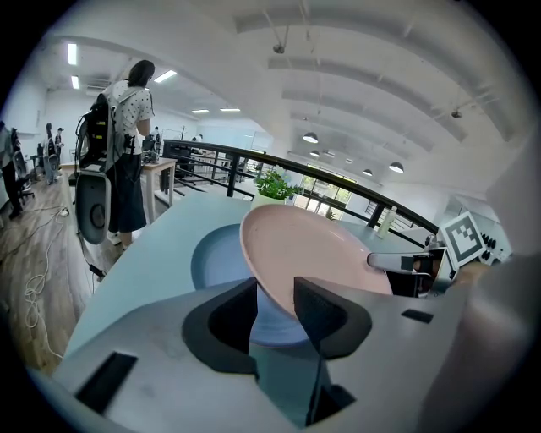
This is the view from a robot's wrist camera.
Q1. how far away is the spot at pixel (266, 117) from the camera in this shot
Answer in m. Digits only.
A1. 3.712

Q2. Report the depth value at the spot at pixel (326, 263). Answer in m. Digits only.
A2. 0.169

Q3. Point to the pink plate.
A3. (313, 253)

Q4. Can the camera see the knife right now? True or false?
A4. false

